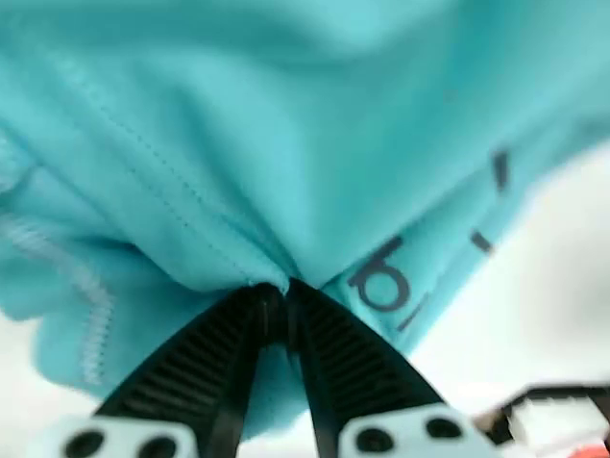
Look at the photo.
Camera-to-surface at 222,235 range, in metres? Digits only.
0.124
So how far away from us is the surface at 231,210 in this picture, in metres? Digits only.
0.124
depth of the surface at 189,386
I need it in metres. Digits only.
0.088
